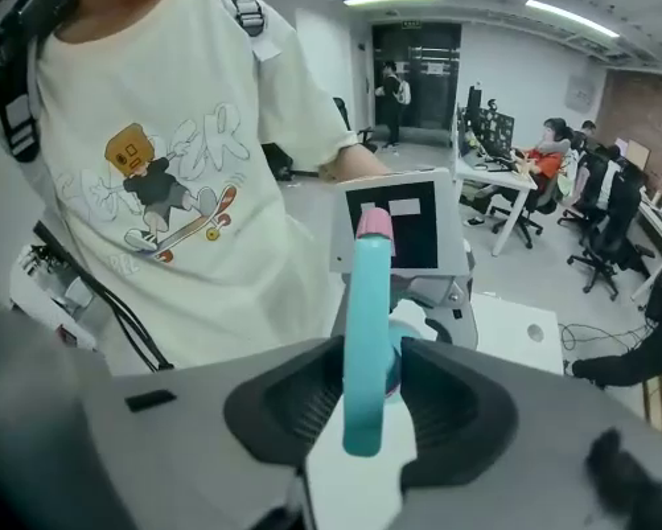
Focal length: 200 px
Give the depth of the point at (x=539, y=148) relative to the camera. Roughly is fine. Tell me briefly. From where the picture was taken, the point at (x=539, y=148) is about 0.96 m away.
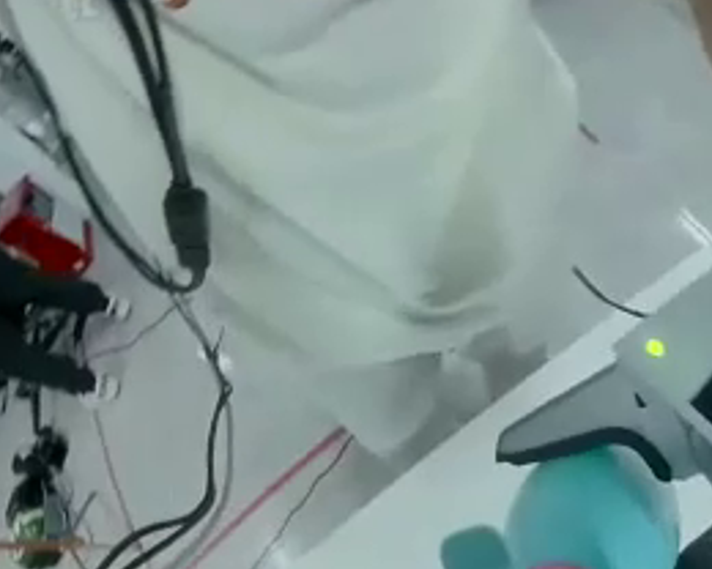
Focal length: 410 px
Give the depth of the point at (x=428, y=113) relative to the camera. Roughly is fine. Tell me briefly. From where the picture was taken, the point at (x=428, y=113) is about 0.23 m away.
